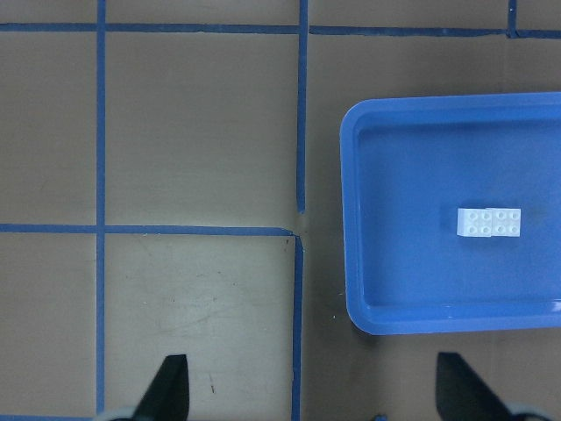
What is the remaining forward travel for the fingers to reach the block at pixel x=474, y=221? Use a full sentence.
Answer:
In the pointing direction, the distance still to close between the jaws and the block at pixel x=474, y=221 is 312 mm.
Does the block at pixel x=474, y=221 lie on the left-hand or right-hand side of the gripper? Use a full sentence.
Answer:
Measured against the claw, the block at pixel x=474, y=221 lies right.
